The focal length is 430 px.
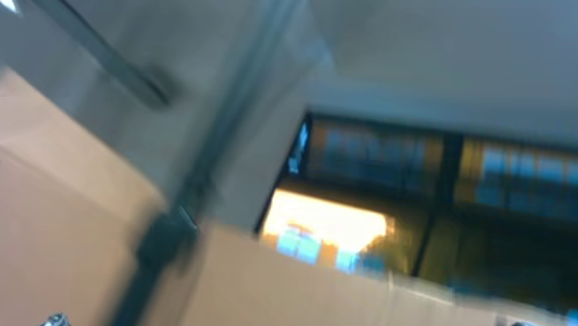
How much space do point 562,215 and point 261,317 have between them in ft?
9.234

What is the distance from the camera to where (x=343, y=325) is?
38.23 inches

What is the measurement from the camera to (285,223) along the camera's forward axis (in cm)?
389.7

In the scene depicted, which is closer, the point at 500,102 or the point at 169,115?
the point at 500,102

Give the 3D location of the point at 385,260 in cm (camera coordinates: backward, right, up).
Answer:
(-334.2, 76.3, -76.8)

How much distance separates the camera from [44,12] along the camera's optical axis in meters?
4.388

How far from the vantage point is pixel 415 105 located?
12.095ft

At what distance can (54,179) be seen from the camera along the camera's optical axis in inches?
41.19

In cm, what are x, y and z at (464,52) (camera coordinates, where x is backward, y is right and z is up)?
(-305.4, 124.9, 78.1)

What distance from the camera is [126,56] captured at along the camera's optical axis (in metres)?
4.683

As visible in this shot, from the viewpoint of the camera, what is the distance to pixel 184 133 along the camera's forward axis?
178.38 inches

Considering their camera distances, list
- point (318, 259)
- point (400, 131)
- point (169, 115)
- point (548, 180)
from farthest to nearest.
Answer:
point (169, 115)
point (400, 131)
point (548, 180)
point (318, 259)

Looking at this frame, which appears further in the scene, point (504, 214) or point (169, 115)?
point (169, 115)

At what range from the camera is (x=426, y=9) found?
9.625 feet

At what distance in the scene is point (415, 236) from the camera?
3352 mm

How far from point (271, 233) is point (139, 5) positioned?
8.979 feet

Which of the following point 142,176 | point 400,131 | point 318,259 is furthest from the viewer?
point 400,131

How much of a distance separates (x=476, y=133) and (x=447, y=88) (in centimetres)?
52.8

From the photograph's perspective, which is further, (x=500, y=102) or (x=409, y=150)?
(x=409, y=150)

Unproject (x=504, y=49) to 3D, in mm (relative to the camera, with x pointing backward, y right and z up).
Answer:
(-2894, 1455, 761)

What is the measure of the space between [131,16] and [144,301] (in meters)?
4.982

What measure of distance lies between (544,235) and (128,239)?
2874 millimetres

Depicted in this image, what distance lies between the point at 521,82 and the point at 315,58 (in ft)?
5.448
